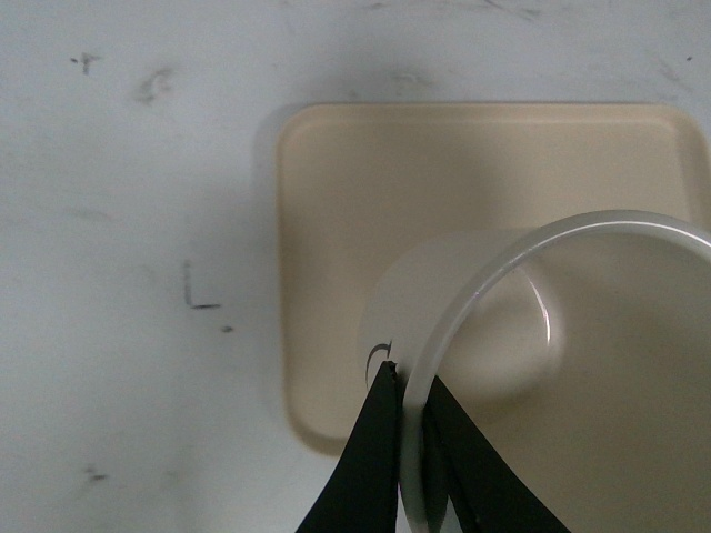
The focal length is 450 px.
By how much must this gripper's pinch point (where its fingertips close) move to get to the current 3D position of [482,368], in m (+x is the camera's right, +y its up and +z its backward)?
(0.041, -0.016, -0.073)

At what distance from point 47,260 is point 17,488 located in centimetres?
12.6

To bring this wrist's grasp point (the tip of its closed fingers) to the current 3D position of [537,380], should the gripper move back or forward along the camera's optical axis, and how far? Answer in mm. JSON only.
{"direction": "forward", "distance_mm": 72}

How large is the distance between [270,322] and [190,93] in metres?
0.158

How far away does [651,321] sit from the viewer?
0.136 m

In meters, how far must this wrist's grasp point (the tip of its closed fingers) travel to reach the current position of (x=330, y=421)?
0.171

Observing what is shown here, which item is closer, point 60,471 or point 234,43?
point 60,471

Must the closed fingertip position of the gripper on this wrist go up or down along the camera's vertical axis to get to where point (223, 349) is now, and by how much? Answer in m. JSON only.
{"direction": "down", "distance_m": 0.023}

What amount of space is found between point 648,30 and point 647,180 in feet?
0.395

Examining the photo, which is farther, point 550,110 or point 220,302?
point 550,110

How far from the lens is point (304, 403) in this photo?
0.848 feet

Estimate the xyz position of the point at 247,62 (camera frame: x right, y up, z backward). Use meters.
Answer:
(-0.072, 0.140, -0.294)

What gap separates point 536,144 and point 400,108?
0.096 m

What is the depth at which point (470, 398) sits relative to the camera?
175mm

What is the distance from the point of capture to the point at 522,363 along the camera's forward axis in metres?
0.175

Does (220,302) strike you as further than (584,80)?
No

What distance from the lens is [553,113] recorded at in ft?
0.998

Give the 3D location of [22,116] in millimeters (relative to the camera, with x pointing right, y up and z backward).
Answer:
(-207, 98, -273)

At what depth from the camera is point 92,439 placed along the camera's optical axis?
246 millimetres

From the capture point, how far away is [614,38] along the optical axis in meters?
0.326

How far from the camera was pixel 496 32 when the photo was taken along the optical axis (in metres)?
0.317

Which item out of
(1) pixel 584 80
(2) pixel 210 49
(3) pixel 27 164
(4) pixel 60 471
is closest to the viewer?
(4) pixel 60 471

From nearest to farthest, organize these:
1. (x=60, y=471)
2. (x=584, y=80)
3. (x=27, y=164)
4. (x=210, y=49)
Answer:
(x=60, y=471), (x=27, y=164), (x=210, y=49), (x=584, y=80)

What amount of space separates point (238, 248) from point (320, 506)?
8.87 inches

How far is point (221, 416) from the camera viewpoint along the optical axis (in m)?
0.254

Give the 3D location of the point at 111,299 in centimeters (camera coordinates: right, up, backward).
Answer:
(-14.3, -1.5, -25.9)

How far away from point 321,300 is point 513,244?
19.6 cm
